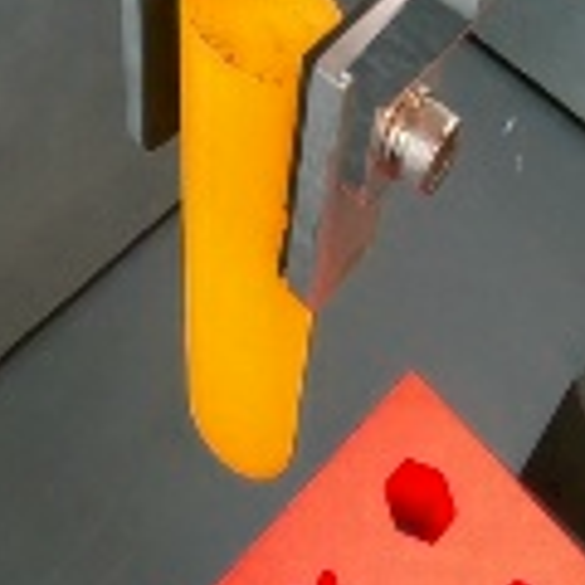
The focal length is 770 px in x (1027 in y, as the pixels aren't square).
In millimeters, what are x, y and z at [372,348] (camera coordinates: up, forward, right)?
(-27, 488, 49)

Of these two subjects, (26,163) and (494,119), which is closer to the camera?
(26,163)

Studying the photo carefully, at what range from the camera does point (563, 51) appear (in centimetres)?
60.5

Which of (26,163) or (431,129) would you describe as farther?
(26,163)

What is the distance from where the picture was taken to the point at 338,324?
0.49m

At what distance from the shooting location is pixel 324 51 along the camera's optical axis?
122 millimetres

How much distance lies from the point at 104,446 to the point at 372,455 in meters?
0.15

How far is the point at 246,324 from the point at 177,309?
31.7cm

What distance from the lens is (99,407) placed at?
0.44m

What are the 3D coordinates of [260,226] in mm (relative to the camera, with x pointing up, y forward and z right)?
(10, 153, -7)

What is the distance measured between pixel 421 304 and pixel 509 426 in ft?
0.26

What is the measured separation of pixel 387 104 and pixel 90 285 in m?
0.39

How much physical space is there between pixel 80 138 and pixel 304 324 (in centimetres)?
33.0

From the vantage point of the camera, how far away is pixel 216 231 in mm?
158

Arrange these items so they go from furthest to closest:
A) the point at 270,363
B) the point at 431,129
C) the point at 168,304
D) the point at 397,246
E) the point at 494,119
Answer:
the point at 494,119 → the point at 397,246 → the point at 168,304 → the point at 270,363 → the point at 431,129

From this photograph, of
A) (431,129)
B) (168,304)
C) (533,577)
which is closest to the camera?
(431,129)

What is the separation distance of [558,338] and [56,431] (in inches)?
12.52

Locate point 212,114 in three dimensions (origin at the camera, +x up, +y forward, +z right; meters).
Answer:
(0.025, 0.142, -0.015)

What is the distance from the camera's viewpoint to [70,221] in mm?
466

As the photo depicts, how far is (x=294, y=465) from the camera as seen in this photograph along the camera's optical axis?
0.44 metres

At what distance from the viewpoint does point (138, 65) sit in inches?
5.93

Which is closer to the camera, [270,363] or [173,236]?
[270,363]

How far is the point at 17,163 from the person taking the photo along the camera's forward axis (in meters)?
0.44
